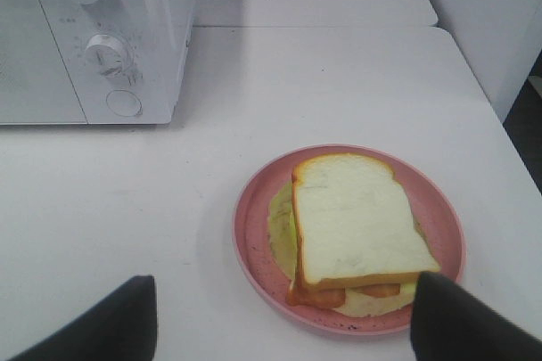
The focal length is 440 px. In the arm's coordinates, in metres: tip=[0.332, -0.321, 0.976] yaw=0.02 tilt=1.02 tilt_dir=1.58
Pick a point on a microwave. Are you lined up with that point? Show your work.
Microwave: pixel (98, 56)
Going straight down, the gripper lands: below the picture
Gap right in the picture ≈ -0.167 m
Gap up in the picture ≈ 0.313 m
Picture right, in the arm's axes = (cos(yaw), sin(yaw)) = (cos(0.02), sin(0.02)) = (1.000, 0.020)
Picture up, in the arm's axes = (-sin(yaw), cos(yaw)) = (-0.020, 1.000)
Move = gap right × picture right + gap up × picture up = -0.167 × (1.000, 0.020) + 0.313 × (-0.020, 1.000) = (-0.173, 0.310) m
Goal = tip + move = (0.332, -0.321) + (-0.173, 0.310) = (0.159, -0.011) m
Length of the move = √((-0.173)² + 0.310²) = 0.355 m
Lined up (within 0.02 m)? 0.355 ≥ 0.02, so no
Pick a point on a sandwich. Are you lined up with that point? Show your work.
Sandwich: pixel (357, 226)
Going straight down, the gripper lands: below the picture
Gap right in the picture ≈ 0.072 m
Gap up in the picture ≈ 0.157 m
Picture right, in the arm's axes = (cos(yaw), sin(yaw)) = (cos(0.02), sin(0.02)) = (1.000, 0.020)
Picture up, in the arm's axes = (-sin(yaw), cos(yaw)) = (-0.020, 1.000)
Move = gap right × picture right + gap up × picture up = 0.072 × (1.000, 0.020) + 0.157 × (-0.020, 1.000) = (0.069, 0.158) m
Goal = tip + move = (0.332, -0.321) + (0.069, 0.158) = (0.401, -0.163) m
Length of the move = √(0.069² + 0.158²) = 0.172 m
Lined up (within 0.02 m)? 0.172 ≥ 0.02, so no
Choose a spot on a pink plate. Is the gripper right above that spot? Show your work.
Pink plate: pixel (245, 233)
Going straight down, the gripper lands: below the picture
Gap right in the picture ≈ -0.024 m
Gap up in the picture ≈ 0.173 m
Picture right, in the arm's axes = (cos(yaw), sin(yaw)) = (cos(0.02), sin(0.02)) = (1.000, 0.020)
Picture up, in the arm's axes = (-sin(yaw), cos(yaw)) = (-0.020, 1.000)
Move = gap right × picture right + gap up × picture up = -0.024 × (1.000, 0.020) + 0.173 × (-0.020, 1.000) = (-0.027, 0.173) m
Goal = tip + move = (0.332, -0.321) + (-0.027, 0.173) = (0.305, -0.148) m
Length of the move = √((-0.027)² + 0.173²) = 0.175 m
Lined up (within 0.02 m)? 0.175 ≥ 0.02, so no
